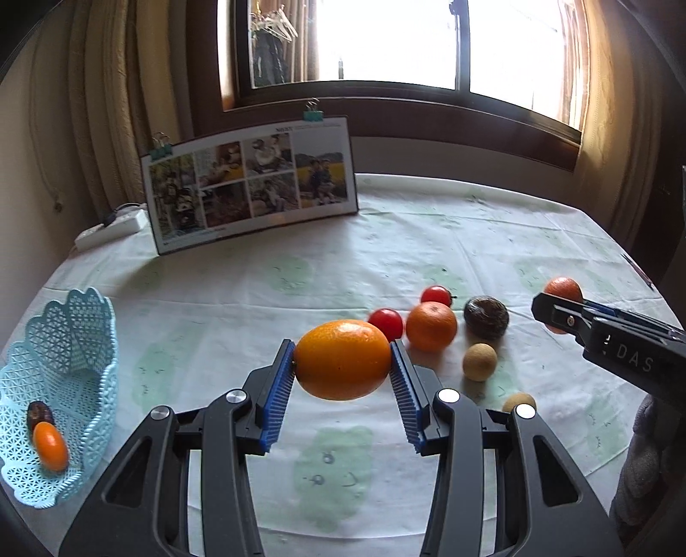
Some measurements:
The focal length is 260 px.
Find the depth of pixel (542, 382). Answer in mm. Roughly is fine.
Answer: approximately 153 mm
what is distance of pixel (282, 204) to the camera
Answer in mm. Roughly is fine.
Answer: approximately 336 mm
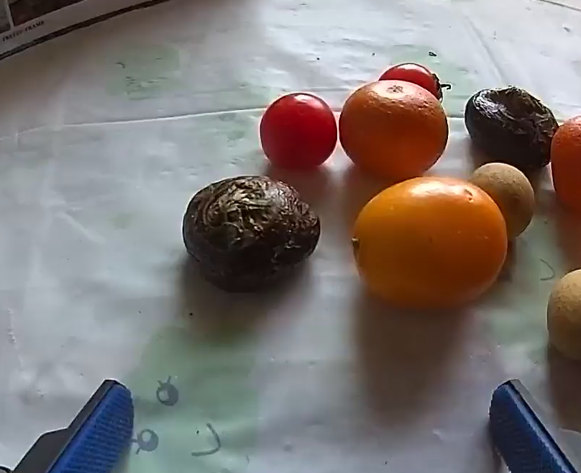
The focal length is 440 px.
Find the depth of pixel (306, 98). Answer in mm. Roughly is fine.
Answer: approximately 158 mm
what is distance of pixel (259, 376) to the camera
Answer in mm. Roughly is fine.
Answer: approximately 116 mm
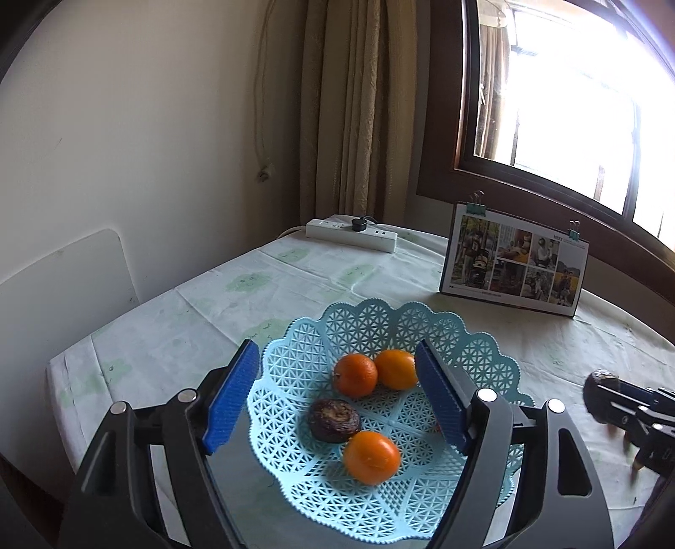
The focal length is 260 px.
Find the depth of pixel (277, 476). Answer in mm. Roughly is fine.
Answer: approximately 110 mm
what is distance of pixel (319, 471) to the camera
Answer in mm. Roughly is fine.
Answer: approximately 144 mm
